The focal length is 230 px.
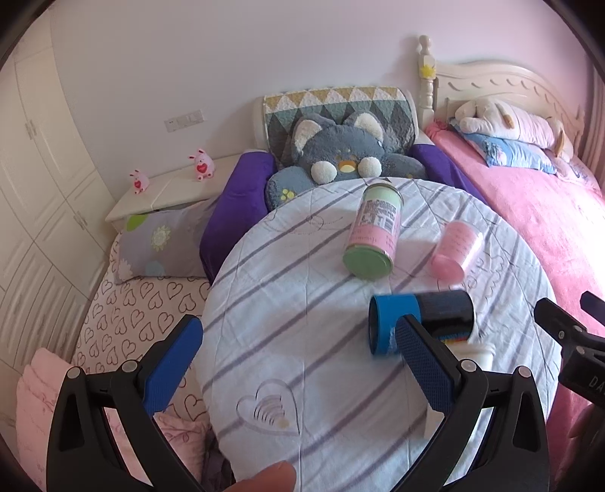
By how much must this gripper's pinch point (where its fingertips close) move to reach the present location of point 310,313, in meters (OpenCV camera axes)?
(0.016, 0.043, 0.145)

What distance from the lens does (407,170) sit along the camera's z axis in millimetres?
770

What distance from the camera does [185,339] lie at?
8.9 cm

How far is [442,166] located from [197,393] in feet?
3.80

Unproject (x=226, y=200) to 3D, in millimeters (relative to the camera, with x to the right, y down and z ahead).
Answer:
(-237, -164, 741)

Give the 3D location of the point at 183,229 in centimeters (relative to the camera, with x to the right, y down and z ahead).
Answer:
(-48.4, -8.6, 90.3)

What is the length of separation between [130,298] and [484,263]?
126.8cm

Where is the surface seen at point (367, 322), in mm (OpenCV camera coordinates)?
(82, 85, 255)

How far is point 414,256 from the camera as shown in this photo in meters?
0.31

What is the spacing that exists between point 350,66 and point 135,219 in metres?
1.34

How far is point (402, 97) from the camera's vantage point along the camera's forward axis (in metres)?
0.83

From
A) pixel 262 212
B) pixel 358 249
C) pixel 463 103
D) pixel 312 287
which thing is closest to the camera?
pixel 358 249

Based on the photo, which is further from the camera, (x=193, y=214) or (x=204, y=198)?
(x=204, y=198)

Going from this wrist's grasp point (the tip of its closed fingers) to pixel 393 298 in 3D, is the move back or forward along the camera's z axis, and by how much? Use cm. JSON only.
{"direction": "forward", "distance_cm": 7.9}

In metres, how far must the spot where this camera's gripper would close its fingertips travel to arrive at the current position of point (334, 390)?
0.14

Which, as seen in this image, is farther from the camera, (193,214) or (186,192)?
(186,192)

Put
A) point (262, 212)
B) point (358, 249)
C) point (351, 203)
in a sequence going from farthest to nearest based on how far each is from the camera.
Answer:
point (262, 212), point (351, 203), point (358, 249)

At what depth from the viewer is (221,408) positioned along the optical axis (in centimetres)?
20.6

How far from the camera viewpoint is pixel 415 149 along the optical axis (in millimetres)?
834

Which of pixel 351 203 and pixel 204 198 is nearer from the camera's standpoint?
pixel 351 203

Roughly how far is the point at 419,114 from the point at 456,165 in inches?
15.81

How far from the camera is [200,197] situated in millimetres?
1014

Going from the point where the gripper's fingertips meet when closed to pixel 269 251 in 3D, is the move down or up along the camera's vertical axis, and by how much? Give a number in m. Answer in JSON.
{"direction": "up", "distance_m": 0.031}

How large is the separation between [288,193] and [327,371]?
2.240 ft

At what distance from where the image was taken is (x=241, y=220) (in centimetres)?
67.1

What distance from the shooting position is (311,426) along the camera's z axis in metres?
0.18

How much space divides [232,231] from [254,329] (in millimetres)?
426
